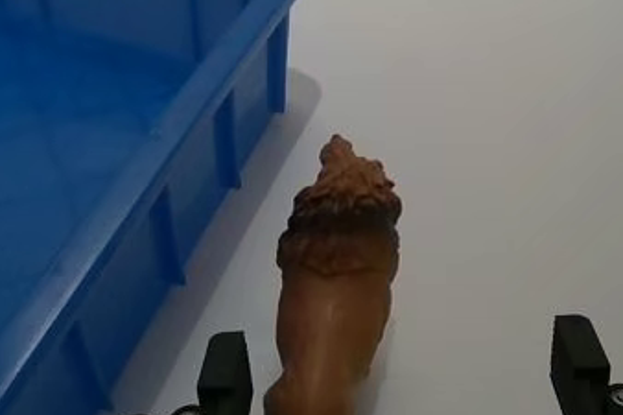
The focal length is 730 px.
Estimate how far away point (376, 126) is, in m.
0.319
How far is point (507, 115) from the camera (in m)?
0.334
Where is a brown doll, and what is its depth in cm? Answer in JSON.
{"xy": [334, 288], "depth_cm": 19.1}
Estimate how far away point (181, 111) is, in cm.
20.5
